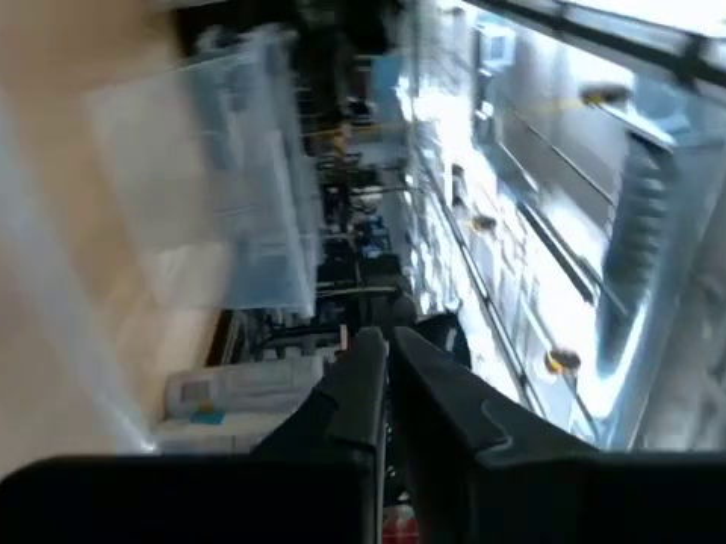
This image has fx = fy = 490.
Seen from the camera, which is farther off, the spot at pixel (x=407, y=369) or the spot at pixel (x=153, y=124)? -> The spot at pixel (x=153, y=124).
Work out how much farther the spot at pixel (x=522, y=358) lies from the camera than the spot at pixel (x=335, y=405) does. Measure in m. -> 4.926 m.
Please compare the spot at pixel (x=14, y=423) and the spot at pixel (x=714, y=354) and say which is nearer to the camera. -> The spot at pixel (x=14, y=423).
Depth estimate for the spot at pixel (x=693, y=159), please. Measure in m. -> 2.668 m.
